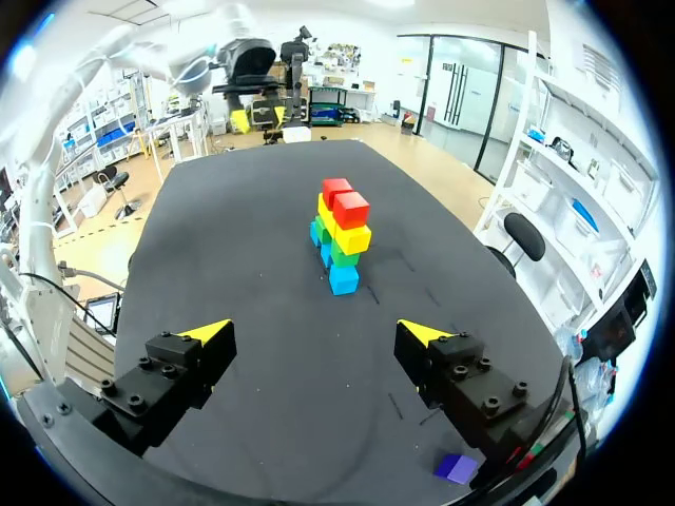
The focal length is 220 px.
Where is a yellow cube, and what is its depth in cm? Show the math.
Location: (352, 241)
Edge pixels: (334, 238), (369, 241)
Size in pixels = sqrt((369 - 334)^2 + (241 - 238)^2) = 35 px
True size: about 4.1 cm
Distance from the camera = focal length * true size / size in pixels = 220 * 4.1 / 35 = 25.8 cm
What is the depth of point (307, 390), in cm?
19.8
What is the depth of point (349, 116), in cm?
377.3
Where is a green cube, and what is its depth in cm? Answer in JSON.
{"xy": [343, 260], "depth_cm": 27.6}
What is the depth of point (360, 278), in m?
0.314
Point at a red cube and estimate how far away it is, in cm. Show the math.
Location: (350, 206)
Edge pixels: (351, 192), (351, 228)
Size in pixels = 228 - 192 = 36 px
True size: about 4.1 cm
Distance from the camera = focal length * true size / size in pixels = 220 * 4.1 / 36 = 25.1 cm
